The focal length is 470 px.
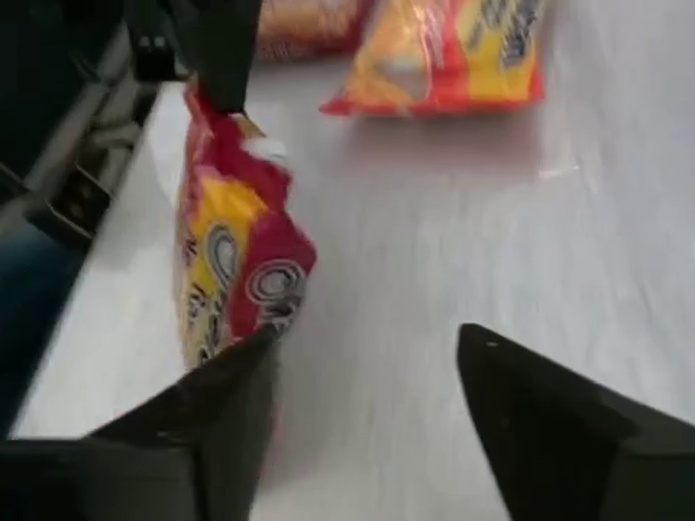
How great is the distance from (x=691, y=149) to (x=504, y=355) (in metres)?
0.19

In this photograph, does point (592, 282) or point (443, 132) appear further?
point (443, 132)

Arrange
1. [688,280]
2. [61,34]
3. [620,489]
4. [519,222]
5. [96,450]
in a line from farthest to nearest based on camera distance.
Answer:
[61,34]
[519,222]
[688,280]
[620,489]
[96,450]

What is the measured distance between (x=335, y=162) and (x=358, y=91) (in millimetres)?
44

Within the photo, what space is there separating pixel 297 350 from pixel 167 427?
0.17 m

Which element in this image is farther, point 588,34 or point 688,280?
point 588,34

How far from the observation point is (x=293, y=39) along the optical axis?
341mm

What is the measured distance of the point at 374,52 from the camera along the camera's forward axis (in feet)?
0.93

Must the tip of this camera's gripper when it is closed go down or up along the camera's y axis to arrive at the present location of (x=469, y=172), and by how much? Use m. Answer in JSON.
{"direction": "up", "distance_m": 0.066}

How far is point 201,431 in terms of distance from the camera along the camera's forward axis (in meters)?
0.06

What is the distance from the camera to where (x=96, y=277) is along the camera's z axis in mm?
306

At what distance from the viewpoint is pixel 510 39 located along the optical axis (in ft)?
0.82

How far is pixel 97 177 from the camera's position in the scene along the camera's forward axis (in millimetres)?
344

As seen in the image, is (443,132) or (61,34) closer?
(443,132)

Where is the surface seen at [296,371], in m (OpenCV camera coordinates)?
(-0.025, 0.052, 0.221)

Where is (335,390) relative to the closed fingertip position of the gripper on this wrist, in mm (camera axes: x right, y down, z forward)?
(-10, 38, 100)

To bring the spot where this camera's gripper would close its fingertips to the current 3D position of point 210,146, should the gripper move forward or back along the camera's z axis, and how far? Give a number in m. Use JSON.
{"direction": "forward", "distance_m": 0.054}

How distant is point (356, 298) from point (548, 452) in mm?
162

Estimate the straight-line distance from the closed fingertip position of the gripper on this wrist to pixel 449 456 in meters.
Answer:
0.10

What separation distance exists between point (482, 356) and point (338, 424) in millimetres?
122

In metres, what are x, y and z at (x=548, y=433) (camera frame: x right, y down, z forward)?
(0.030, 0.026, 0.072)

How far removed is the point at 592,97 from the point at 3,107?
2589 mm

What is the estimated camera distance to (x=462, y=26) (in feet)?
0.89

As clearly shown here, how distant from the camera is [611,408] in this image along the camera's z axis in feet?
0.22

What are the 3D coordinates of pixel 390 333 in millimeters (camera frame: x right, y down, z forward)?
(19, 34, 216)

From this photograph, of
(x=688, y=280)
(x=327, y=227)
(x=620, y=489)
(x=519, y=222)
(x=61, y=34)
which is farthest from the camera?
(x=61, y=34)

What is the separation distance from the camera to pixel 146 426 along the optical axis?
0.06 meters
